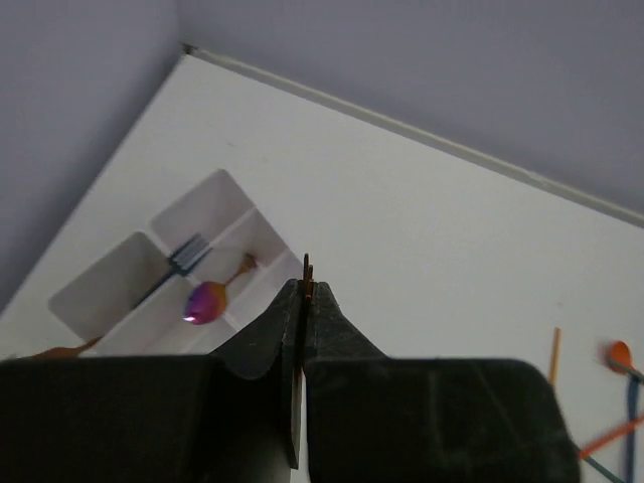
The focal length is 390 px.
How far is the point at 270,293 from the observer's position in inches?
18.84

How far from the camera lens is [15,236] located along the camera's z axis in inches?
17.03

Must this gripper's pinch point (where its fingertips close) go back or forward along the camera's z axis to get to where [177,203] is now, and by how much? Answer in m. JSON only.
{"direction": "forward", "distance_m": 0.211}

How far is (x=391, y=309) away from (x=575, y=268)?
1.006 feet

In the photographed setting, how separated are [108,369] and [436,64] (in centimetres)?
61.1

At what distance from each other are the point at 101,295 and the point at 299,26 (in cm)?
44.8

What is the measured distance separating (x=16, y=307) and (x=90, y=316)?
139 millimetres

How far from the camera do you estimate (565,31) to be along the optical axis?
0.465m

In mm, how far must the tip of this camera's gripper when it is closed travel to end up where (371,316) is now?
353

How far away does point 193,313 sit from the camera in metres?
0.331

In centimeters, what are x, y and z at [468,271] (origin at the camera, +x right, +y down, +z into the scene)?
(19.9, 3.3, 54.6)

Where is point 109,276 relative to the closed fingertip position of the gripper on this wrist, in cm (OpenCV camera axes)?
(-18.5, 0.9, 19.7)

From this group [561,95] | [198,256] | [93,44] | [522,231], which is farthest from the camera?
[522,231]

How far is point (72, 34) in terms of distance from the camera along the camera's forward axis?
41.3cm

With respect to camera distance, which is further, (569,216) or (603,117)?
(569,216)

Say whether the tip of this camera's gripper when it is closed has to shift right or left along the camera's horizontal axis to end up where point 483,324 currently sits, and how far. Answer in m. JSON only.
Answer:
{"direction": "right", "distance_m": 0.214}

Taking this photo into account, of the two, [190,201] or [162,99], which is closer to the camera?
[190,201]

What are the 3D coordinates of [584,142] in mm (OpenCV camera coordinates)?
(393, -159, 591)

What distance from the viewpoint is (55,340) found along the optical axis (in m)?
0.408

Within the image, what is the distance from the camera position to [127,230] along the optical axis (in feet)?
1.556

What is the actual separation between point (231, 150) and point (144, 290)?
0.238 m

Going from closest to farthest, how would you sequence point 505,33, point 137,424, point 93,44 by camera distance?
point 137,424, point 93,44, point 505,33

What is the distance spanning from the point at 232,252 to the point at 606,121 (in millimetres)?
545

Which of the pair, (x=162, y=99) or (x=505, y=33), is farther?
(x=162, y=99)

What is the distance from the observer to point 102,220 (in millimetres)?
473

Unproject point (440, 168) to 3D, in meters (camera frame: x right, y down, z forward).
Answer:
(0.182, -0.124, 0.619)

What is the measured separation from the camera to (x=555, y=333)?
530 mm
